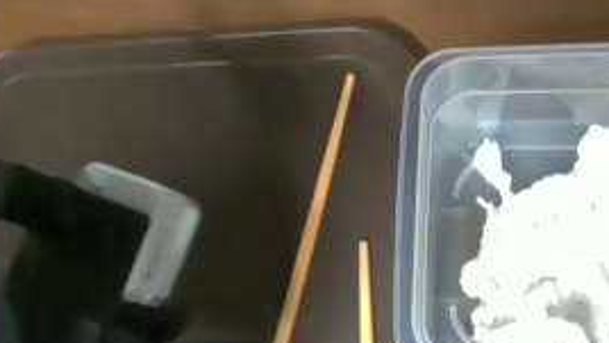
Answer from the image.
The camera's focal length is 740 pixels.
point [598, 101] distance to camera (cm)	33.2
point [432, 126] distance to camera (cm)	29.8
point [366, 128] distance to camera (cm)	40.5
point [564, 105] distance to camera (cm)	34.1
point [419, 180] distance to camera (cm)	28.7
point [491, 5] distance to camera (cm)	41.5
